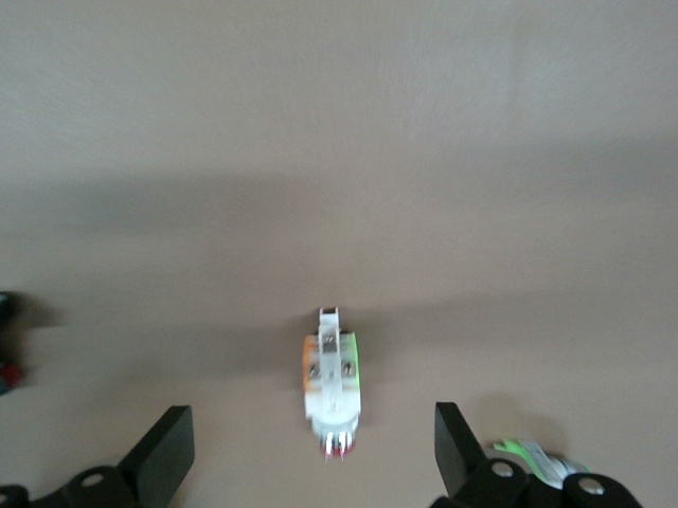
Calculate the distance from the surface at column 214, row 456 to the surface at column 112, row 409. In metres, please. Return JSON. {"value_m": 0.072}
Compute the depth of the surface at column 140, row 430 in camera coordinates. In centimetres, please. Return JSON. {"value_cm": 26.4}
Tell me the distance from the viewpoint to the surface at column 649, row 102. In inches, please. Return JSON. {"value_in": 8.4}
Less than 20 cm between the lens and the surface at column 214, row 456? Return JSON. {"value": false}
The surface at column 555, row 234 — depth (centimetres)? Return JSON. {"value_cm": 23.3}
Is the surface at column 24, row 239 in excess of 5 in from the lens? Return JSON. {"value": true}
